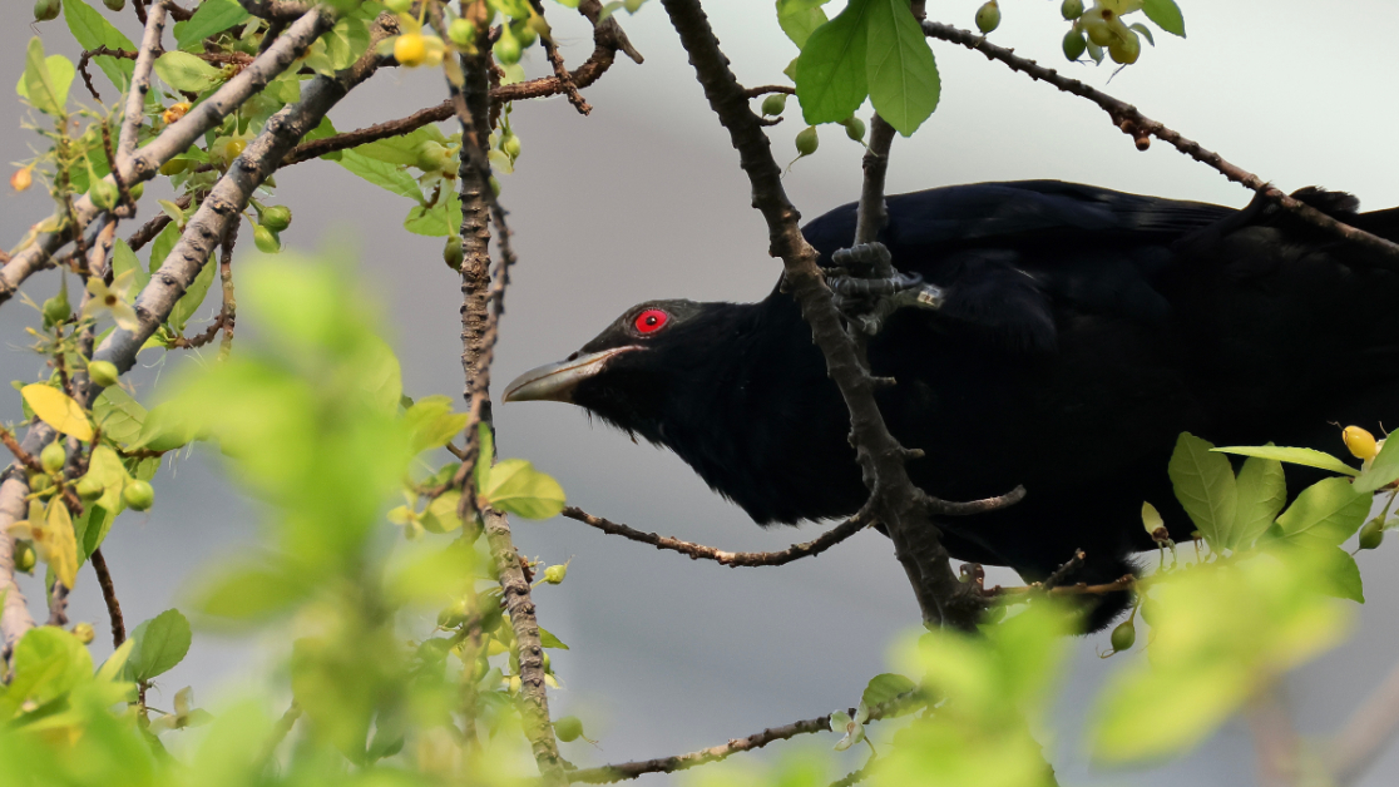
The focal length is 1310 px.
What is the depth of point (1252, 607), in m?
0.17
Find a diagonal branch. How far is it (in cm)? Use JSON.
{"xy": [1227, 171], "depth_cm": 39.4}
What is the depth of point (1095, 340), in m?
0.55
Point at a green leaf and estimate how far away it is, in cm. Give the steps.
Pixel: (1293, 456)
Edge pixels: (1216, 449), (1358, 471)
Span in pixels = √((1358 - 1216)² + (471 - 449)²) = 144 px
True span ≈ 3.3 cm
Distance = focal length · true span / span in pixels = 1310 · 3.3 / 144 = 30.0 cm
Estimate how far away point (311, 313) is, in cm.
17.1
